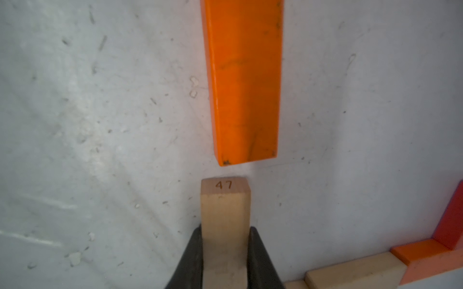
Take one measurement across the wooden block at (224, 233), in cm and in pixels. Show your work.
Actual span ≈ 2.4 cm
Edge pixels: (202, 233), (249, 233)
Span in the image = 249 - 202 = 47 px
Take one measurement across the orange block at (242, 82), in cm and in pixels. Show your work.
Actual span ≈ 2.9 cm
Edge pixels: (208, 82), (280, 82)
Span in the image = 280 - 208 = 72 px
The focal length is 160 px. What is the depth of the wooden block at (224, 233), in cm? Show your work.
Depth = focal length * actual span / span in the image = 160 * 2.4 / 47 = 8.2 cm
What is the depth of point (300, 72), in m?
0.080
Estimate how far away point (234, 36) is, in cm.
5.8
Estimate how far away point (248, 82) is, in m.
0.064
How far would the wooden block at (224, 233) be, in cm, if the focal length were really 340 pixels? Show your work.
Depth = focal length * actual span / span in the image = 340 * 2.4 / 47 = 17.4 cm
